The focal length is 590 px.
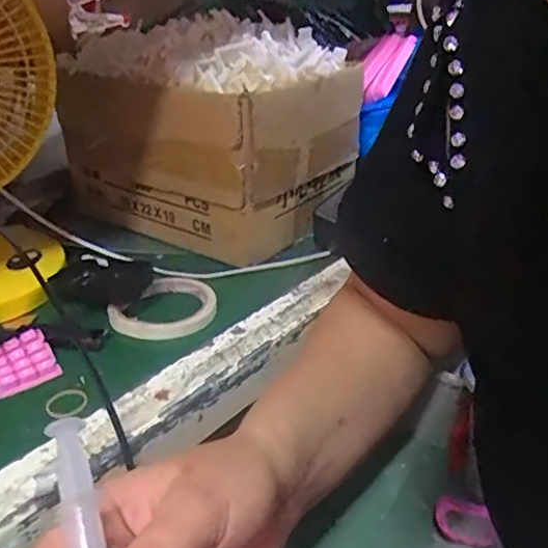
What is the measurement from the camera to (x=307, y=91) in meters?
0.610

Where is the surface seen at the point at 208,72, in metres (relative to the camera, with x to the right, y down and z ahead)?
(-0.066, -0.201, 0.588)

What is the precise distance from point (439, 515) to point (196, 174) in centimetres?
89.6

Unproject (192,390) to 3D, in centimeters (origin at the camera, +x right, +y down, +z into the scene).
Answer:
(-6.1, 8.7, 43.7)

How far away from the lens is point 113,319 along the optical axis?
54.0cm

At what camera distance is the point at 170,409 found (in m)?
0.420

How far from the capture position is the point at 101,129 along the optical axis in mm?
675

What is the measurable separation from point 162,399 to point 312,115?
34.9 centimetres

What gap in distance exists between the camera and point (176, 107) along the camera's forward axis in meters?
0.593

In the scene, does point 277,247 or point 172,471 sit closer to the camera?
point 172,471

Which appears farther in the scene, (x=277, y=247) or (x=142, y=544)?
(x=277, y=247)

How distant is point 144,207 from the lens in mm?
688

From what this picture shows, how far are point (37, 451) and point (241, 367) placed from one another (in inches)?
6.25

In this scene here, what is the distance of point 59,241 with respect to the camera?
642mm

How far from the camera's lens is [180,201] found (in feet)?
2.108

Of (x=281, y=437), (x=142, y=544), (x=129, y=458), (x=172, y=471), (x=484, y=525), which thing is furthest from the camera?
(x=484, y=525)

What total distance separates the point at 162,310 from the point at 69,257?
0.133 m

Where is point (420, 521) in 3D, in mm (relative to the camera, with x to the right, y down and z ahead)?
(285, 480, 1146)

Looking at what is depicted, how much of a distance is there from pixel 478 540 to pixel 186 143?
957mm

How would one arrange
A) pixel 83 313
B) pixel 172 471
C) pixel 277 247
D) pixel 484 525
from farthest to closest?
pixel 484 525 > pixel 277 247 > pixel 83 313 > pixel 172 471

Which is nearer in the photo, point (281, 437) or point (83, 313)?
point (281, 437)

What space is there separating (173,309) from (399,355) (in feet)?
0.802

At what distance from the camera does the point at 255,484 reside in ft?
0.801
